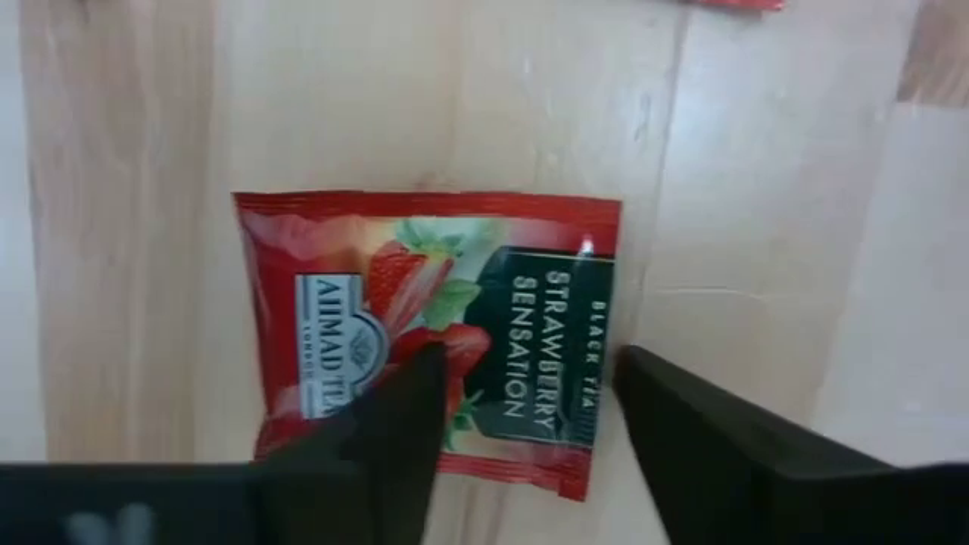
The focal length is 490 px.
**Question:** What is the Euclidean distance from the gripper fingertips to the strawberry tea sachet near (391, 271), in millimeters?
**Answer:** roughly 41 mm

